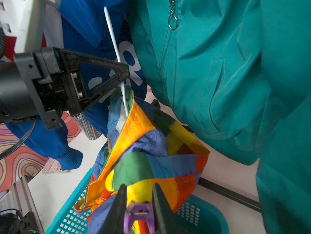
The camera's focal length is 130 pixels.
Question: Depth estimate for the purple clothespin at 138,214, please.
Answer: Approximately 8.7 cm.

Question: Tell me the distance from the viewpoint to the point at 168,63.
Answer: Approximately 23.3 cm.

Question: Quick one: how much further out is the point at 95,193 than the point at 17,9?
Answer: Approximately 5.3 cm.

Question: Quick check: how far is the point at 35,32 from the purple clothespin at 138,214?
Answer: Approximately 18.7 cm.

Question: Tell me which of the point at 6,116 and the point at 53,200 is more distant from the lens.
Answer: The point at 53,200.

